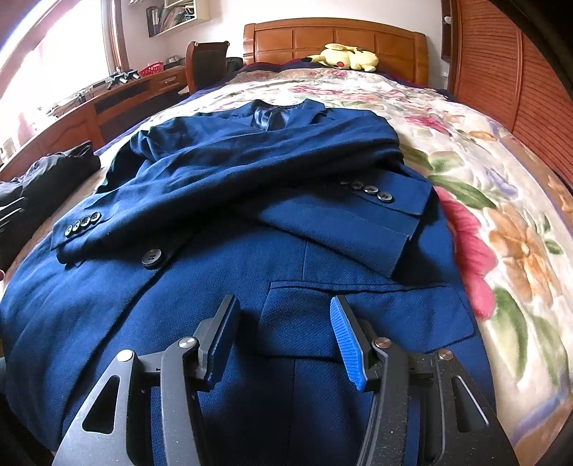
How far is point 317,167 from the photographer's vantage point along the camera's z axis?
0.183m

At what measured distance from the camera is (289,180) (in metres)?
0.179

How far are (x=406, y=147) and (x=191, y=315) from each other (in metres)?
0.353

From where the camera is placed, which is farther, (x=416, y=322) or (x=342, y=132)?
(x=342, y=132)

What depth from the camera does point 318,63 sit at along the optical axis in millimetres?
1231

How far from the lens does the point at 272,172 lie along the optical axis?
0.553ft

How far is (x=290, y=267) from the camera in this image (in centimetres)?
13.2

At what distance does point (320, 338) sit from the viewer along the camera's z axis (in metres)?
0.103

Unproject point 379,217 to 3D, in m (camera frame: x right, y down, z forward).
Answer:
(0.073, -0.020, 0.157)

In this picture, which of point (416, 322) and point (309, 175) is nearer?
point (416, 322)

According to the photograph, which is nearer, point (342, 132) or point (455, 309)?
point (455, 309)

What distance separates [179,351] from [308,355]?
0.061m

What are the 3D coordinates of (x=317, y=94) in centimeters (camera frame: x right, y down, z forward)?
(11.6, -52.0, 63.7)

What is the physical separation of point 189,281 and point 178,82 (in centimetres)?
194.6

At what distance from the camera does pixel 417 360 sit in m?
0.064

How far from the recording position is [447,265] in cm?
12.3

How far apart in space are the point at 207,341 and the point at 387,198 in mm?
166

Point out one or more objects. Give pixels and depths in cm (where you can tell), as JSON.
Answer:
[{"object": "blue jacket", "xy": [271, 168], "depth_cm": 16.7}, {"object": "window", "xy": [53, 72]}]
